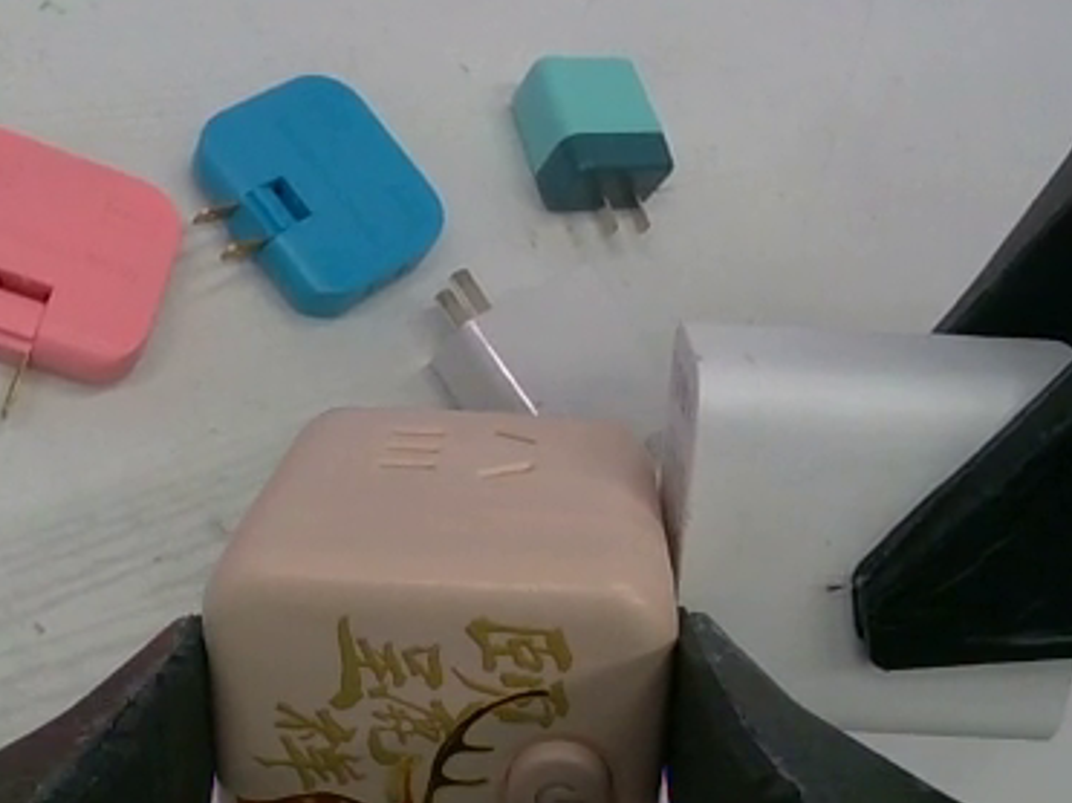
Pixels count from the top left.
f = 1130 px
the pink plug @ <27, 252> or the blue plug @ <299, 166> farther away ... the blue plug
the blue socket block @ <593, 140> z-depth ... 0.357 meters
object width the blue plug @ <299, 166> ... 0.062 meters
